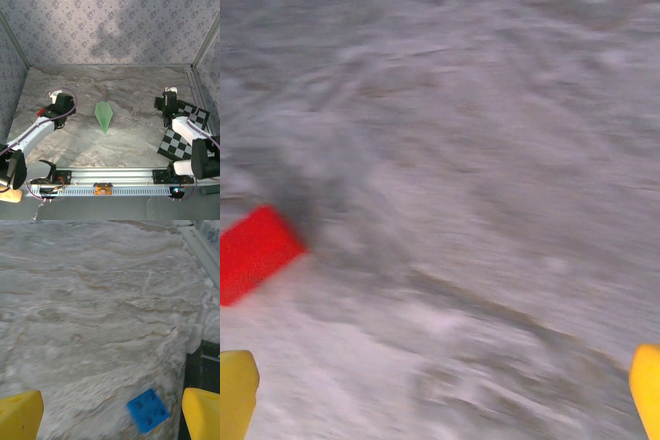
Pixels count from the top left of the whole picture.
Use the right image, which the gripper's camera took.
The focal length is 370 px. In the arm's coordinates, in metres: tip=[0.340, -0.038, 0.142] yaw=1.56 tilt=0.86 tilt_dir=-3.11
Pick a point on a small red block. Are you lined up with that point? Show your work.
Small red block: pixel (244, 255)
Going straight down, the gripper lands at: (452, 382)
Offset right in the picture ≈ -0.120 m
Offset up in the picture ≈ 0.068 m
Picture right, in the arm's axes = (cos(yaw), sin(yaw)) = (cos(1.56), sin(1.56)) = (0.011, 1.000)
Picture up, in the arm's axes = (-sin(yaw), cos(yaw)) = (-1.000, 0.011)
Move = offset right × picture right + offset up × picture up = -0.120 × (0.011, 1.000) + 0.068 × (-1.000, 0.011) = (-0.069, -0.119) m
Goal = tip + move = (0.340, -0.038) + (-0.069, -0.119) = (0.271, -0.157) m
Length of the move = √((-0.069)² + (-0.119)²) = 0.138 m
Lined up (within 0.02 m)? 0.138 ≥ 0.02, so no
